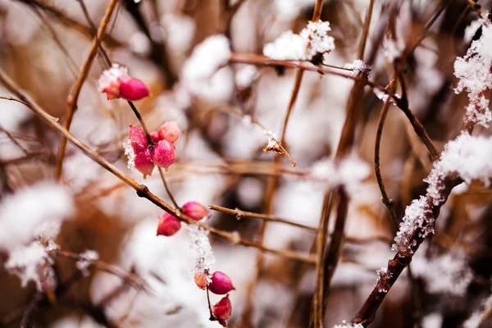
The red berry near (x=164, y=154) is at a depth of 11cm.
distance from the cluster of red berries near (x=154, y=147) to the thin branch near (x=257, y=216) is roughly 3cm
Along the camera's viewing axis, the thin branch near (x=257, y=216) is 11cm out.
